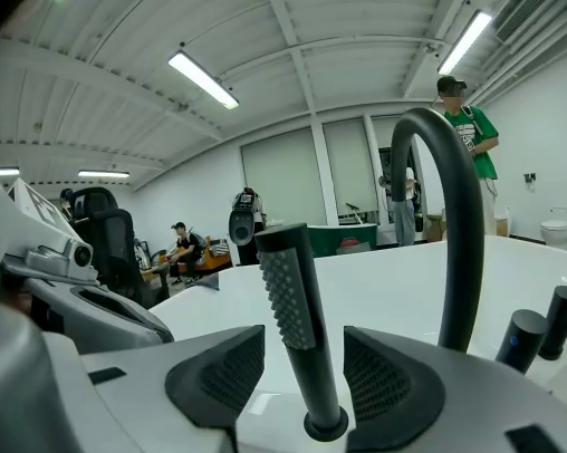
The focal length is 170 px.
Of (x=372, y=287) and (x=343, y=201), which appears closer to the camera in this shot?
(x=372, y=287)

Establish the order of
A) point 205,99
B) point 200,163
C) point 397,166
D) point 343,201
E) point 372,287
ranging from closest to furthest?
point 397,166, point 372,287, point 205,99, point 343,201, point 200,163

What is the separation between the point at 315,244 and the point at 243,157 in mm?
2593

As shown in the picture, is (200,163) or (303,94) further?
(200,163)

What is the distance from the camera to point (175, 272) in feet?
10.21

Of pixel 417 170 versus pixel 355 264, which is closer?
pixel 355 264

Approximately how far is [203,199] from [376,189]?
12.768 ft

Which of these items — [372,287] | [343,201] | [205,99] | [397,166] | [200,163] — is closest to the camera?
[397,166]

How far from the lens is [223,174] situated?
3807 mm

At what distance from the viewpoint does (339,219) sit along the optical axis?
10.577 ft

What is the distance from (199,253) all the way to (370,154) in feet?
12.88

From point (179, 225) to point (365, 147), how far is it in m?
4.00

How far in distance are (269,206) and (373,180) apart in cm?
219.0

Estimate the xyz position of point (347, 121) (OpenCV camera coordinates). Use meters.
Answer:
(1.238, -2.159, 3.005)

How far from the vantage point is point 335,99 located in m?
2.73

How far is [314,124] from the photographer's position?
311.3 centimetres

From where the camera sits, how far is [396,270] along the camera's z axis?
26.87 inches

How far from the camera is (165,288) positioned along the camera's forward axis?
41.91 inches

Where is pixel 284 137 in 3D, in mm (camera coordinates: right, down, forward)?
(-12, -1882, 3410)

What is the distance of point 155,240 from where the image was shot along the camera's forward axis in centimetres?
471.1

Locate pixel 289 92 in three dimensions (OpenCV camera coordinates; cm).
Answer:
(5.9, -233.1, 254.8)

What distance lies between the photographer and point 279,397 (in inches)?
11.83

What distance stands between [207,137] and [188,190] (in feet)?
4.65
